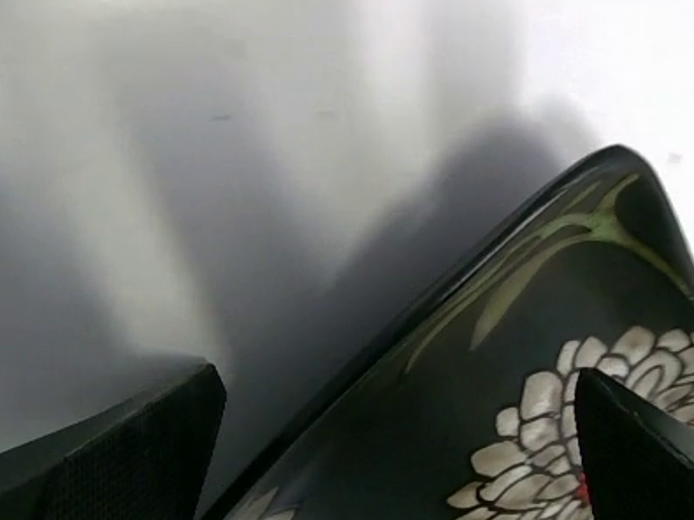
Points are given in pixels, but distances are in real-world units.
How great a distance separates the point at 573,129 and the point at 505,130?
2.2cm

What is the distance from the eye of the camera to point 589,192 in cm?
14.8

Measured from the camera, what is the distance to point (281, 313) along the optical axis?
0.491 feet

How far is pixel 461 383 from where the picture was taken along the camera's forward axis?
0.521ft

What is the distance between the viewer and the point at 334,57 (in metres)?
0.132

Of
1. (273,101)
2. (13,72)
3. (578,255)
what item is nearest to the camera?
(13,72)

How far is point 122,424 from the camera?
10.9 cm

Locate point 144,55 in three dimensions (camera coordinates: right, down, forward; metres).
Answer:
(-0.032, -0.033, 0.117)

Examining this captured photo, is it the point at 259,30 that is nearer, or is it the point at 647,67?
the point at 259,30

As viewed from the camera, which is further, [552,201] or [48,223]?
[552,201]

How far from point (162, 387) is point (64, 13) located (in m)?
0.065

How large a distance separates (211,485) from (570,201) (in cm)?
10.4

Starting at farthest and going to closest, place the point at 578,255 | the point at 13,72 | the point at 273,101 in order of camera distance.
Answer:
the point at 578,255, the point at 273,101, the point at 13,72

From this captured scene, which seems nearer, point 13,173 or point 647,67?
point 13,173

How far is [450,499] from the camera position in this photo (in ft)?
0.577

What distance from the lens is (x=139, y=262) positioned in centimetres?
13.1

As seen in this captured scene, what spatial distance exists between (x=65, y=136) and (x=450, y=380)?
0.093 m

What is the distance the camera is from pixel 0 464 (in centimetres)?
9.4

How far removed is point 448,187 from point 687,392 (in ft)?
0.336

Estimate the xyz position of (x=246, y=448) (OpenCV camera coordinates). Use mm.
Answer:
(-23, 44, 161)

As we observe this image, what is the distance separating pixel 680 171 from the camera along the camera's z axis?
195 millimetres

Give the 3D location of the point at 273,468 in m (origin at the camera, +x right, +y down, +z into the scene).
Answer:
(-0.016, 0.045, 0.148)

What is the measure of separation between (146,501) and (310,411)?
4.3 cm
